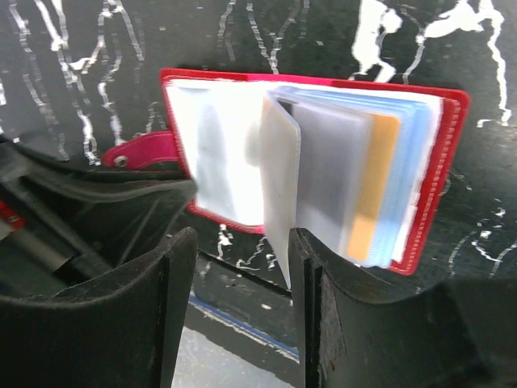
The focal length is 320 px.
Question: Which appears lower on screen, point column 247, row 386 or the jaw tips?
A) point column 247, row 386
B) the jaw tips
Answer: A

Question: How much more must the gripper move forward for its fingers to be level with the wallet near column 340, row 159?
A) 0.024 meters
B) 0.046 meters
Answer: A

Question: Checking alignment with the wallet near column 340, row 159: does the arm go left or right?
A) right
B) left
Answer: A

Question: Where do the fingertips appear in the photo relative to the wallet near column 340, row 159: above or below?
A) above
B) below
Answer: B

